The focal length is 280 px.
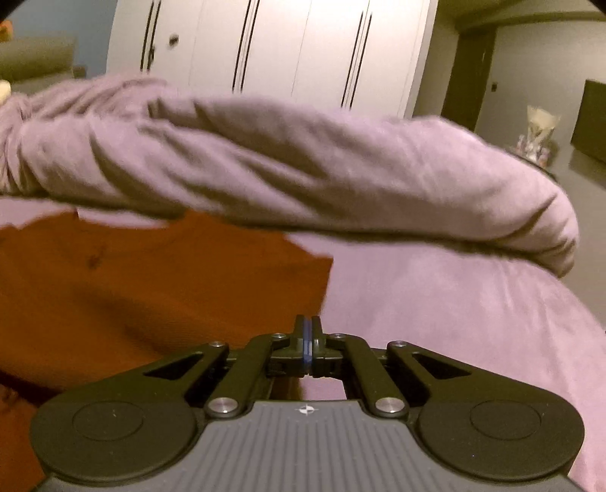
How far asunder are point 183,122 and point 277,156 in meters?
0.168

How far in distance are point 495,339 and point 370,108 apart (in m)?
1.980

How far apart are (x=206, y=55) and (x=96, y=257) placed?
2041 mm

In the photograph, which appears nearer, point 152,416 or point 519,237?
point 152,416

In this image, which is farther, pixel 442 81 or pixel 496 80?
pixel 442 81

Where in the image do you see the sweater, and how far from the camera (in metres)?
(151, 284), 0.213 metres

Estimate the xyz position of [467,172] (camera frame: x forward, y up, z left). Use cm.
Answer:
(33.6, 11.6, -22.4)

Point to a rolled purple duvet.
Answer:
(303, 170)

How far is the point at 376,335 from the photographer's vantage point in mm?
222

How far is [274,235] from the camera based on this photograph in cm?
30.2

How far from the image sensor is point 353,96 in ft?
5.814

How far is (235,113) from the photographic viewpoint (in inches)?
12.99

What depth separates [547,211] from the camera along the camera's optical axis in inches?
14.22

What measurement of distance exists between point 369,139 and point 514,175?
0.271 meters

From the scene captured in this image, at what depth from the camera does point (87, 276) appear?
0.667ft

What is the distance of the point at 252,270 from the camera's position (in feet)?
0.825

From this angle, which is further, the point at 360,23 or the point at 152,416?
the point at 360,23

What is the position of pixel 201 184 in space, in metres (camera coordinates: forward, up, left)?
(0.315, 0.086, 0.127)

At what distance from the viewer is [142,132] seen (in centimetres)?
33.3
